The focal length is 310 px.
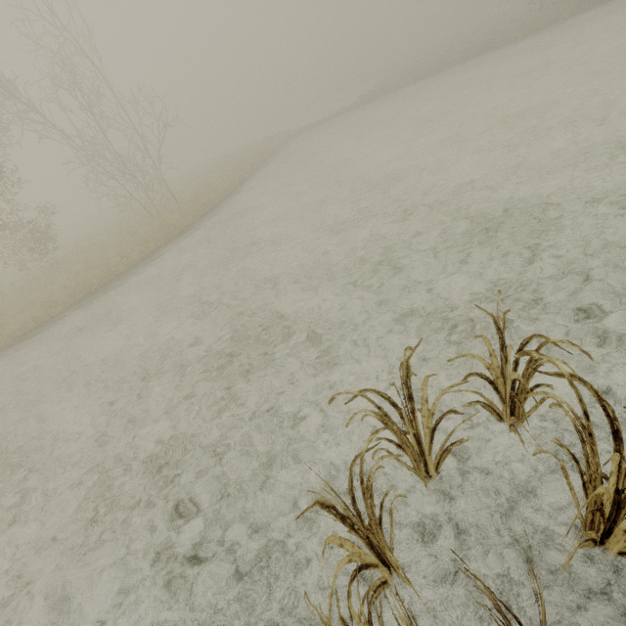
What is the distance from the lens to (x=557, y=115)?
9289 mm

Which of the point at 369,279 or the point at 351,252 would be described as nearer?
the point at 369,279

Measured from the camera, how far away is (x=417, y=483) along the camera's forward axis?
302 cm

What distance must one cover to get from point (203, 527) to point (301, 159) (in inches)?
773

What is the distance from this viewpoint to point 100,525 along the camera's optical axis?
4.00 meters

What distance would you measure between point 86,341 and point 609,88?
17.2 m

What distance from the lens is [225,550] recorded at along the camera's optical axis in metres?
3.20

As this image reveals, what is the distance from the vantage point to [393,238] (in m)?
7.07

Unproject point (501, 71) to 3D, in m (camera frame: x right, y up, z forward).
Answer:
(10.63, 13.61, 17.67)

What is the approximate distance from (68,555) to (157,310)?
600 centimetres

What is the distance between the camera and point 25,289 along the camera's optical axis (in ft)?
49.8

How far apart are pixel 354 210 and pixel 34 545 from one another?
9.40 meters

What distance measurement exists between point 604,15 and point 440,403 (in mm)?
28970

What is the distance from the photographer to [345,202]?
1014 cm

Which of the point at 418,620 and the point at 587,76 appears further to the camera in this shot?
the point at 587,76

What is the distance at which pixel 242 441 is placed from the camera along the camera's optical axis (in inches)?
165

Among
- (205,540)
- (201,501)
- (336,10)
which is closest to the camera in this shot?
(205,540)

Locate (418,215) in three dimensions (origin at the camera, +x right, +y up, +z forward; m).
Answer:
(2.52, 2.34, 7.51)

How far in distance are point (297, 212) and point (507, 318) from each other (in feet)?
27.9

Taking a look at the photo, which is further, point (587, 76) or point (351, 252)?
point (587, 76)

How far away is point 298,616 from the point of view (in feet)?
8.46

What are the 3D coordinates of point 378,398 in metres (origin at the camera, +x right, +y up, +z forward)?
(0.82, -1.07, 3.93)

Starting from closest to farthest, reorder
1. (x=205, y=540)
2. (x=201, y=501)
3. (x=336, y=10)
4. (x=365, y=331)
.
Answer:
(x=205, y=540)
(x=201, y=501)
(x=365, y=331)
(x=336, y=10)
